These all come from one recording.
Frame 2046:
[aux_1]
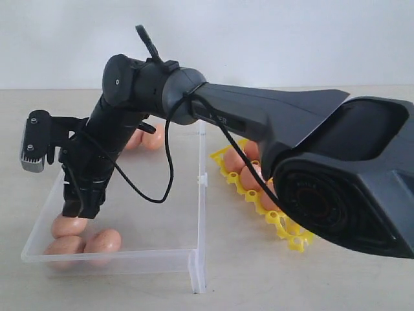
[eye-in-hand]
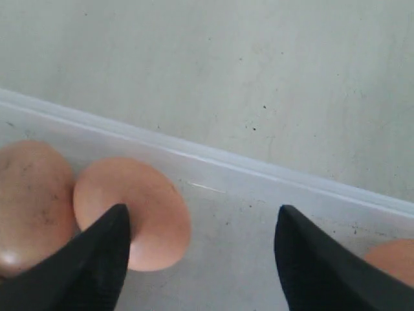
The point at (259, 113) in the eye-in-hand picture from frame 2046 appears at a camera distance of 19.9 cm.
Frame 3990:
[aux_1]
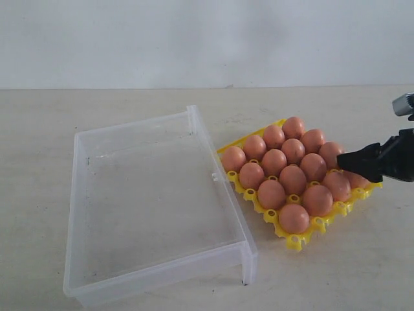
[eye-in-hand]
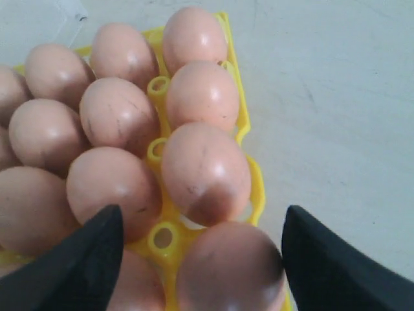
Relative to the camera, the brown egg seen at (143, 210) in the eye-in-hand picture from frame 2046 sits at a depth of 13.4 cm.
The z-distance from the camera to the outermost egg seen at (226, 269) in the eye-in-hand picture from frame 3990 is 10.7 cm.
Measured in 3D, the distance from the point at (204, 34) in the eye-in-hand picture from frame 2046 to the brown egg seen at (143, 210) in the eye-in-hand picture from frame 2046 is 12.6 cm.
